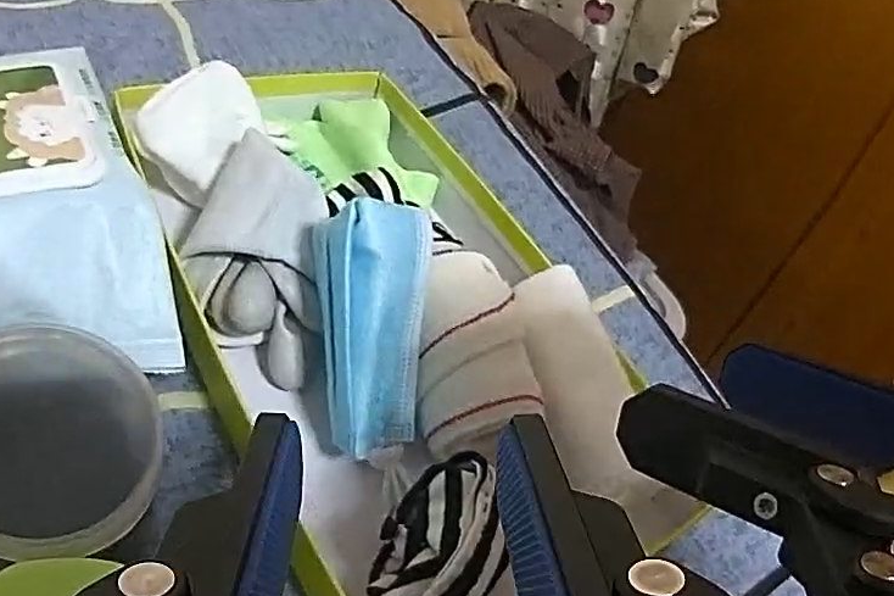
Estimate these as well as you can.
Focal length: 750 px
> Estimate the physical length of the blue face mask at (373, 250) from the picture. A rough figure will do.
Approx. 9cm.
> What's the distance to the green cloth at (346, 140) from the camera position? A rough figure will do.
Approx. 38cm.
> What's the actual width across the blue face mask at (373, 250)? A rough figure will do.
Approx. 3cm.
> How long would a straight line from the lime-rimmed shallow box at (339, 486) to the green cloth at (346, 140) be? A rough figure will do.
Approx. 19cm.
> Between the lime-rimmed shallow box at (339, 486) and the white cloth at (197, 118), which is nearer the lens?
The lime-rimmed shallow box.
